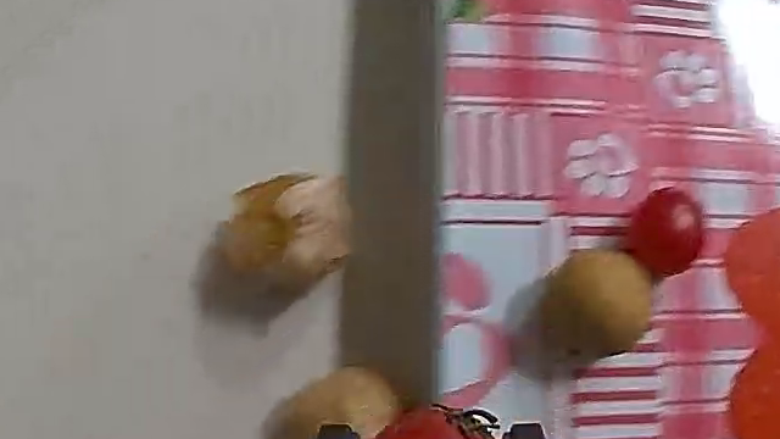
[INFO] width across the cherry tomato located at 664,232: 0.02m
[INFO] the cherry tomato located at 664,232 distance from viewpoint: 0.19m
